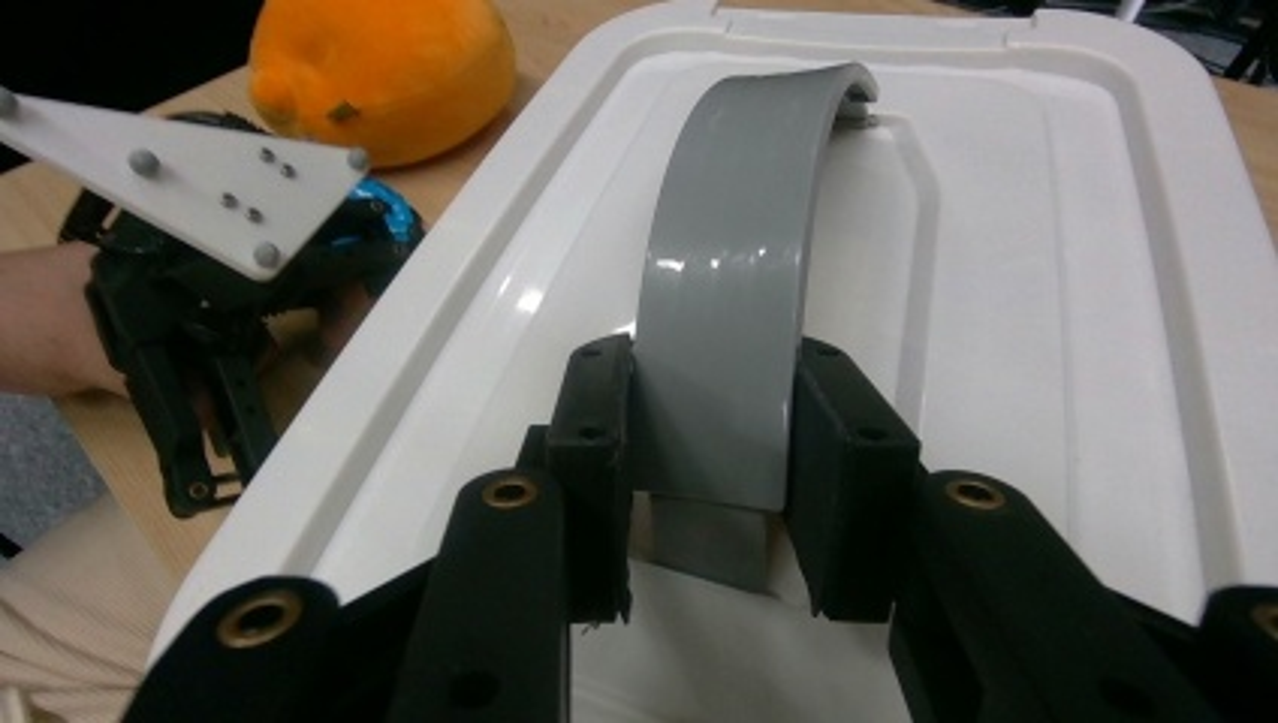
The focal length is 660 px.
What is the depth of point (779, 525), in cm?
9.5
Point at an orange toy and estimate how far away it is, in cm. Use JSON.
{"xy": [384, 73], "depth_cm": 33.6}
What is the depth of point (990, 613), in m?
0.052
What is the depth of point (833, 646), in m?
0.087
